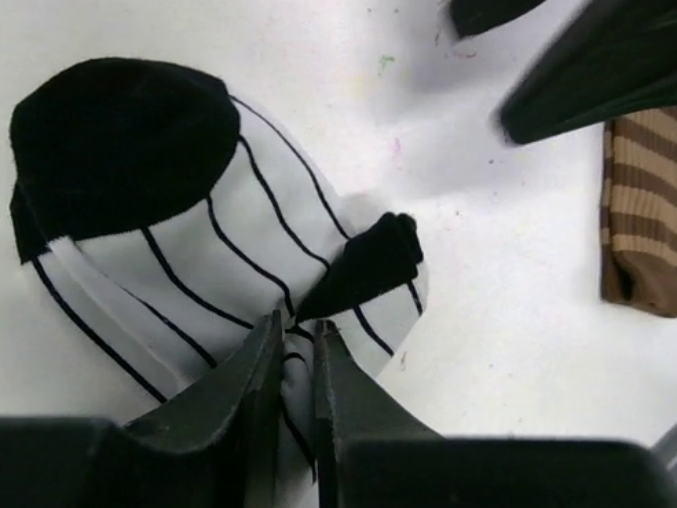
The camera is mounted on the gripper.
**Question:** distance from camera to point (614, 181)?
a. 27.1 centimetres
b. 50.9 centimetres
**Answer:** a

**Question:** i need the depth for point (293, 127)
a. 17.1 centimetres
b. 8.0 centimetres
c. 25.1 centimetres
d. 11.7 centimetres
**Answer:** a

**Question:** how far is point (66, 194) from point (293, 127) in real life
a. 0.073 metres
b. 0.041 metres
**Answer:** a

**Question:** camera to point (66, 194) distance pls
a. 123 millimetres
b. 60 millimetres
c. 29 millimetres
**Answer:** a

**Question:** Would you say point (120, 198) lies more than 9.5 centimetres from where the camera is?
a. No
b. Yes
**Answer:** b

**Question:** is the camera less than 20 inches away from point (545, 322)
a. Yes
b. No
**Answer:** a

